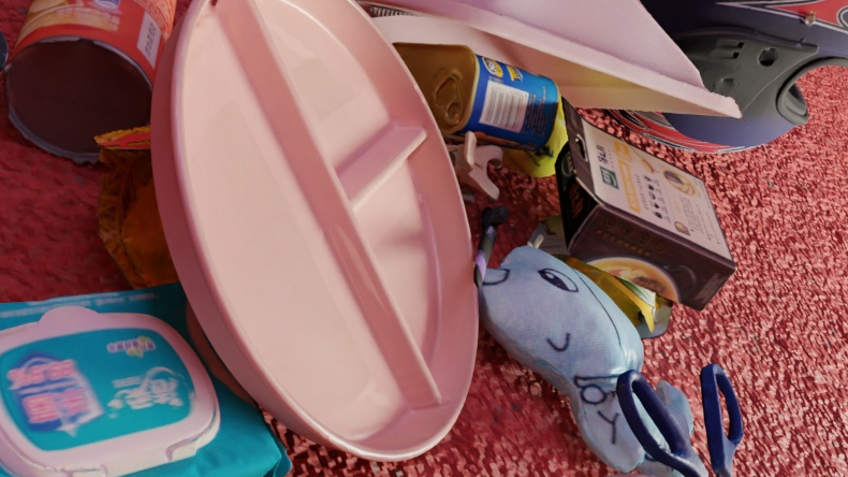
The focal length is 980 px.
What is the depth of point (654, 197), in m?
0.622
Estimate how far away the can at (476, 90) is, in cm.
66.0
